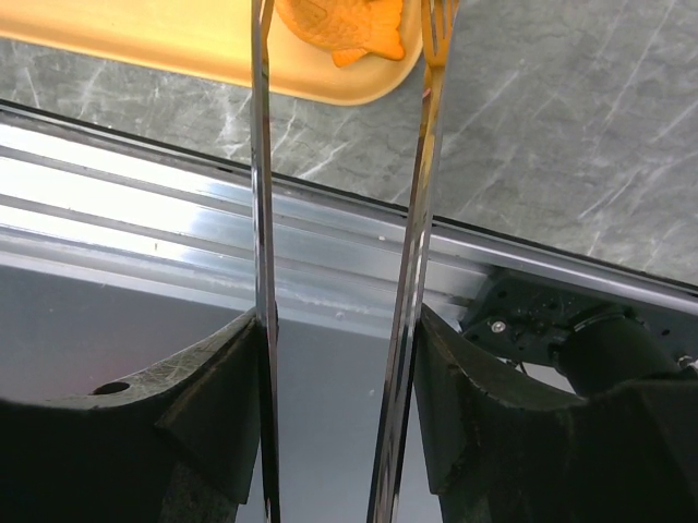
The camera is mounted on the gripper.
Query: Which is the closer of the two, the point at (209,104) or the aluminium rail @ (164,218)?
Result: point at (209,104)
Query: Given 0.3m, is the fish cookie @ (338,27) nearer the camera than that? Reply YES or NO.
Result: YES.
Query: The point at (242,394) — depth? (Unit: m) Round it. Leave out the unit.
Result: 0.10
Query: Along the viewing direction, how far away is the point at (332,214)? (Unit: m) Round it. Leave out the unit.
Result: 0.25
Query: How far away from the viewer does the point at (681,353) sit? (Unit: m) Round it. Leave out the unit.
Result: 0.33
